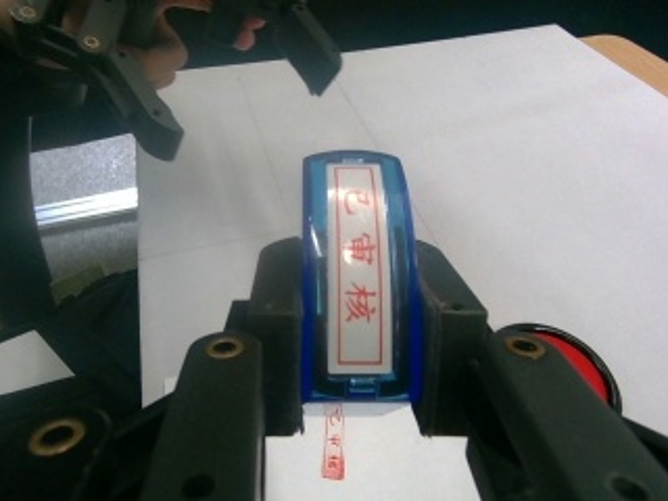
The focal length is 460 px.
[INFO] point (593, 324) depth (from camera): 11.0 in.
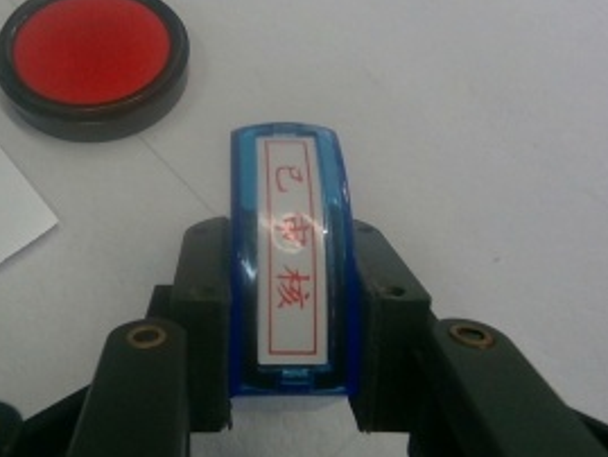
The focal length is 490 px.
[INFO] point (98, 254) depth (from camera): 5.7 in.
